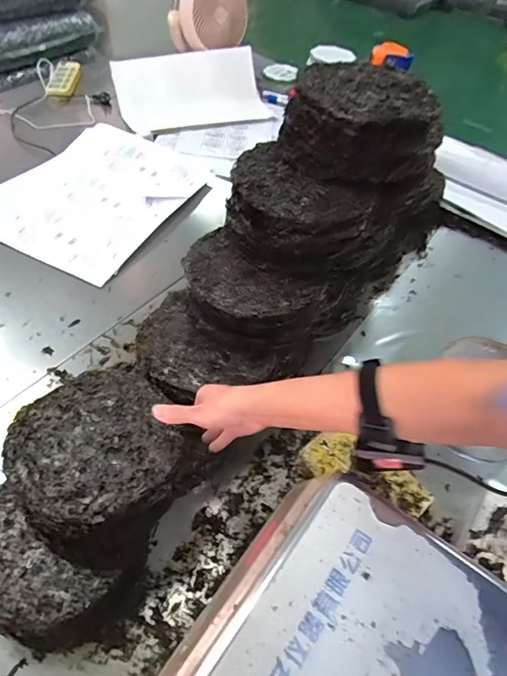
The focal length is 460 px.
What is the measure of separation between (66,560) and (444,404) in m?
0.47

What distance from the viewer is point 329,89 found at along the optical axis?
639 mm

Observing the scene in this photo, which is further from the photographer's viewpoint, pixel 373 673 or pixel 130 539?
pixel 130 539

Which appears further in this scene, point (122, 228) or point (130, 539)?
point (122, 228)

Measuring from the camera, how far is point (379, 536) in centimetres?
41.0

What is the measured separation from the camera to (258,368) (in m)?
0.67

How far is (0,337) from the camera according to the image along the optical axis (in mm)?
860

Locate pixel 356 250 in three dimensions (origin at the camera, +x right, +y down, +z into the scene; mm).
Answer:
(171, -145, 756)

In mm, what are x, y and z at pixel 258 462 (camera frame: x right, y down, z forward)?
(9, 205, 752)

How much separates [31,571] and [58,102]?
1.37 meters

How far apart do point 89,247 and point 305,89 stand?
0.61m

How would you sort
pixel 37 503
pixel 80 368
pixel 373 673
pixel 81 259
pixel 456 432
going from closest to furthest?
1. pixel 373 673
2. pixel 456 432
3. pixel 37 503
4. pixel 80 368
5. pixel 81 259

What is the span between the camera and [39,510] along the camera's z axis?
0.49m

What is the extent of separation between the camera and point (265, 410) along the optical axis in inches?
18.64

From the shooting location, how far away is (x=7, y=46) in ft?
7.26

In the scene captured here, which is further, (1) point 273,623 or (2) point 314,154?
(2) point 314,154

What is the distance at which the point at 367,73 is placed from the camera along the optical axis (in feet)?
2.25

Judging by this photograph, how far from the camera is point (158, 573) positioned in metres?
0.64

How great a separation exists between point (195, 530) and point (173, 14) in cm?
144.3

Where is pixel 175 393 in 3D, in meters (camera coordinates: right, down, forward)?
(-0.108, 0.077, 0.630)

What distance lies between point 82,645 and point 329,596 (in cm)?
38.5

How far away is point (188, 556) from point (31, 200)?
88.6 cm

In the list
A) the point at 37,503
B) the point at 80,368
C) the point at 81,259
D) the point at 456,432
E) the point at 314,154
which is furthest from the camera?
the point at 81,259
